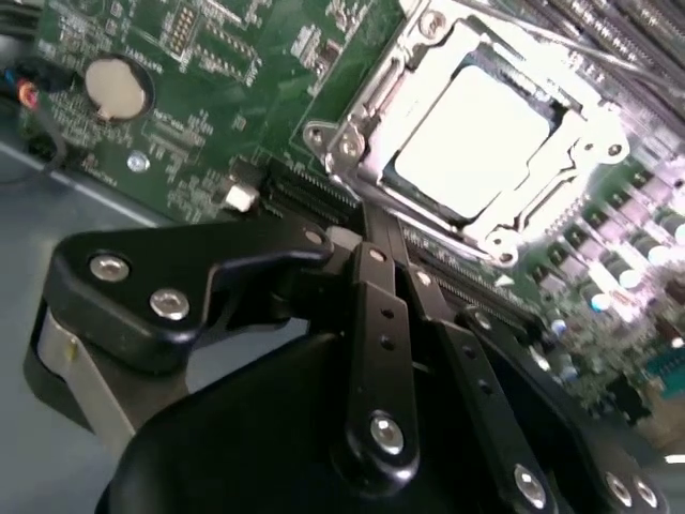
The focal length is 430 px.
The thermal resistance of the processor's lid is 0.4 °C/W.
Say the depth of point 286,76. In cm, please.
14.5
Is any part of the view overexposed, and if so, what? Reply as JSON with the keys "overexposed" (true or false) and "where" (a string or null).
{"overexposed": true, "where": "the square metal top of the processor in its socket"}
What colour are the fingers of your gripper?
Mostly black
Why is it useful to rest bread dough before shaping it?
Resting relaxes the gluten, so the dough stretches and shapes more easily.
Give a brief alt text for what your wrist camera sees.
Robot gripper over a computer motherboard
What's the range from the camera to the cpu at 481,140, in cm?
14.6
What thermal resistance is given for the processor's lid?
0.4 °C/W
